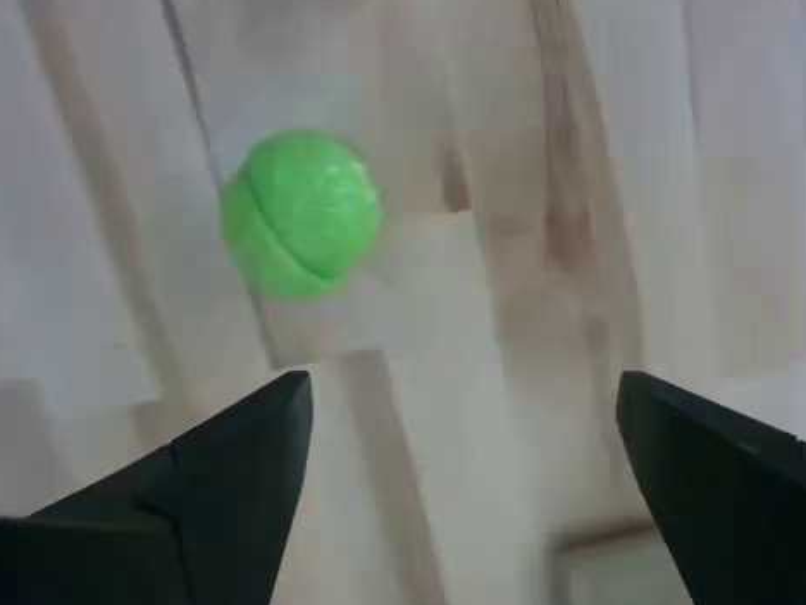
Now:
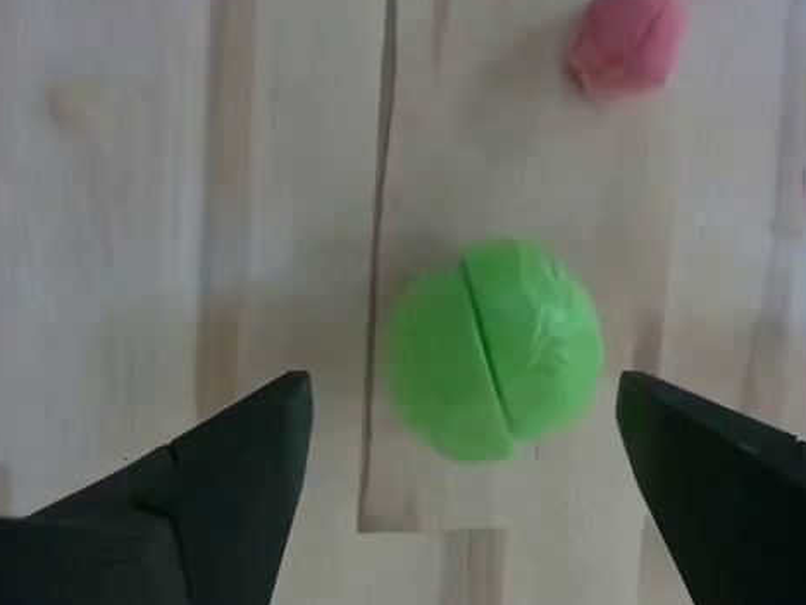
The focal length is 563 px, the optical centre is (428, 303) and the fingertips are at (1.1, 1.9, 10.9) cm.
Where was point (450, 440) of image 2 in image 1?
[282, 290]
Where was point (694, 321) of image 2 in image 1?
[489, 150]
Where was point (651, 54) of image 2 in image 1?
out of view
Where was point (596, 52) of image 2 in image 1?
out of view
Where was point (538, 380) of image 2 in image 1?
[322, 234]
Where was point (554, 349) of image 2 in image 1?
[323, 210]
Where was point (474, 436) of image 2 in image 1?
[294, 285]
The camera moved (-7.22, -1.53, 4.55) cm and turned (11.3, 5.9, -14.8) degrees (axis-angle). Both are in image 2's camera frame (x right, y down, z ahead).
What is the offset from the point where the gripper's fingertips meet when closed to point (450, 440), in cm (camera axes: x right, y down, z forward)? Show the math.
In image 1: (282, 290)
Lens distortion: small
Corrected for the turn = (282, 290) rotated by (-11.3, -5.9, 14.8) degrees = (211, 356)
Parallax in x = 211 − 450 = -239 px
Pixels from centre = 211 − 428 = -217 px
Depth = (focal length × move right − pixels from centre × move ahead) / parallax = (563 × (-7.22) − (-217) × 4.55) / (-239) = (-4064.86 − (-987.35)) / (-239) = -3077.51 / (-239) = 12.9 cm
Right of the camera = (x − centre x) × depth / focal length = (450 − 428) × 12.9 / 563 = 0.5 cm
Down from the camera = (y − centre y) × depth / focal length = (440 − 303) × 12.9 / 563 = 3.1 cm
From the fingertips = (right, down, depth) − fingertips = (0.5, 3.1, 12.9) − (1.1, 1.9, 10.9) = (-0.6, 1.2, 2.0) cm
Would closing now pinch that exact spot? no
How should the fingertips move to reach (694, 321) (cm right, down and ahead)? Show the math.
In image 1: (489, 150)
Lens distortion: small
Corrected for the turn = (489, 150) rotated by (-11.3, -5.9, 14.8) degrees = (452, 277)
Parallax in x = 452 − 694 = -242 px
Pixels from centre = 452 − 428 = 24 px
Depth = (focal length × move right − pixels from centre × move ahead) / parallax = (563 × (-7.22) − 24 × 4.55) / (-242) = (-4064.86 − 109.2) / (-242) = -4174.06 / (-242) = 17.2 cm
Right of the camera = (x − centre x) × depth / focal length = (694 − 428) × 17.2 / 563 = 8.1 cm
Down from the camera = (y − centre y) × depth / focal length = (321 − 303) × 17.2 / 563 = 0.5 cm
From the fingertips = (right, down, depth) − fingertips = (8.1, 0.5, 17.2) − (1.1, 1.9, 10.9) = (7.0, -1.4, 6.3) cm
Would closing now pinch that exact spot? no
